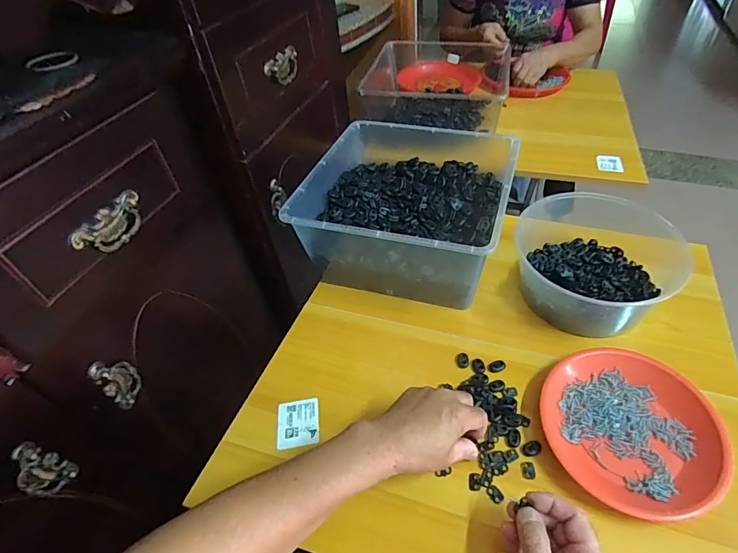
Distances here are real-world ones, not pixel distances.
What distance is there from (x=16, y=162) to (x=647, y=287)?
28.52 inches

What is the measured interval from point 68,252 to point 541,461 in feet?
1.791

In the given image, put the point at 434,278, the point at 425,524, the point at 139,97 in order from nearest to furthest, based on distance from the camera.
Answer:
the point at 425,524 < the point at 139,97 < the point at 434,278

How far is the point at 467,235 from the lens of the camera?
62.6 centimetres

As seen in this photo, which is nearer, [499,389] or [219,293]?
[499,389]

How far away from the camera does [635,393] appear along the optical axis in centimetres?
49.5

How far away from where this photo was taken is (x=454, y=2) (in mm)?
1314

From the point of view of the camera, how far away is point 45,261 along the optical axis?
44.1cm

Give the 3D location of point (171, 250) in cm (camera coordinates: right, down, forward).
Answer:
(-29.9, -3.9, 68.0)

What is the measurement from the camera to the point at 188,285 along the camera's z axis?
0.734 m

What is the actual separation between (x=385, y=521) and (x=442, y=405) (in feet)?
0.437

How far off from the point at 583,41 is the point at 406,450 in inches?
53.34

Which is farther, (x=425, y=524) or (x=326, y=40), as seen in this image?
(x=326, y=40)

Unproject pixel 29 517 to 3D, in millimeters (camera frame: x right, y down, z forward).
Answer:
(-348, 249, 474)

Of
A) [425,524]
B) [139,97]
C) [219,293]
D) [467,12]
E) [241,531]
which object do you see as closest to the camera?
[241,531]

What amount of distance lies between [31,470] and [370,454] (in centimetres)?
36.6

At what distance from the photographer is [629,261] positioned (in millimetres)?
632

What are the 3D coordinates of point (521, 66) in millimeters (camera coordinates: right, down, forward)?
(422, -580, 1134)

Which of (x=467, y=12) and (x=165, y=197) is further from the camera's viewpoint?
(x=467, y=12)

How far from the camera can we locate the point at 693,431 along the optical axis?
45.3 cm

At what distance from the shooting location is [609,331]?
1.857 ft

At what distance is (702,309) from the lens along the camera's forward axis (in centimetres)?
56.0

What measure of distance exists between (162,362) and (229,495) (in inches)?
15.29
